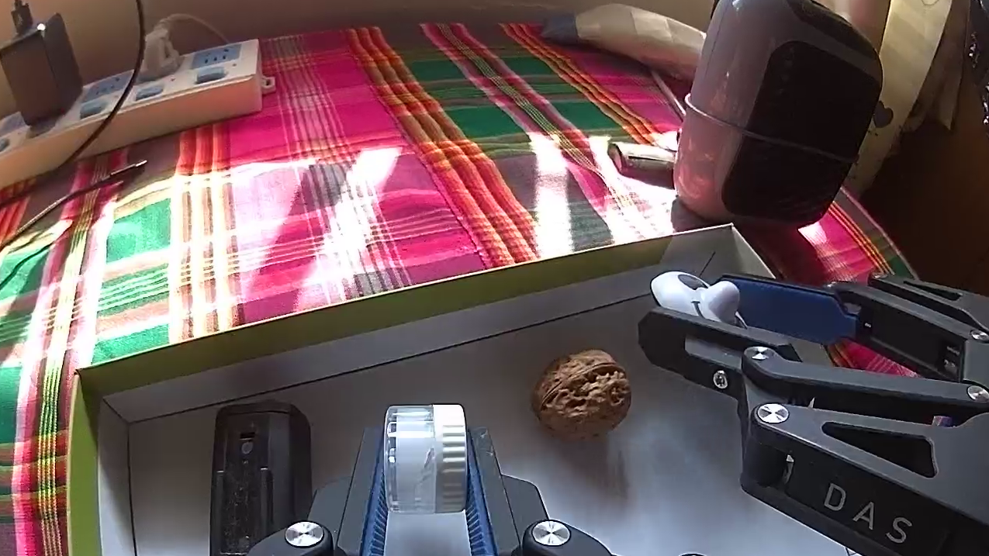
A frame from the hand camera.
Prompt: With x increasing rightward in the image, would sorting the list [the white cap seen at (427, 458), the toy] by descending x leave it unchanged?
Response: no

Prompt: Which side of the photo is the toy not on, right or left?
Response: left

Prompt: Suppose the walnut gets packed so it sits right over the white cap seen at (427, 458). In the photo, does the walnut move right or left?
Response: left

